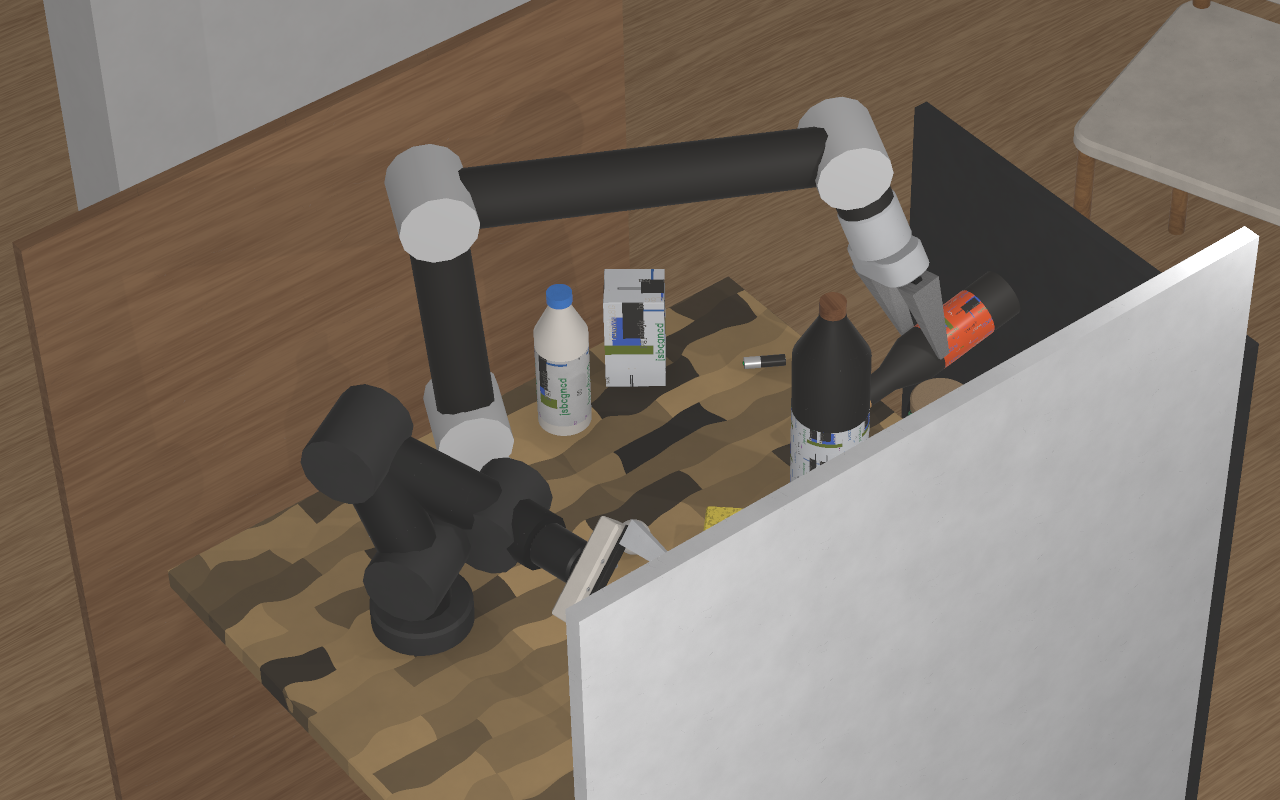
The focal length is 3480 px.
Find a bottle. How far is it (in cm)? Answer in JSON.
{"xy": [961, 331], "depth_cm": 399.0}
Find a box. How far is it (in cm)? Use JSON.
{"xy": [634, 327], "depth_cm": 408.2}
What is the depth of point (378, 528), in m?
3.744
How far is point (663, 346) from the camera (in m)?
4.102
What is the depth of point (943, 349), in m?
3.972
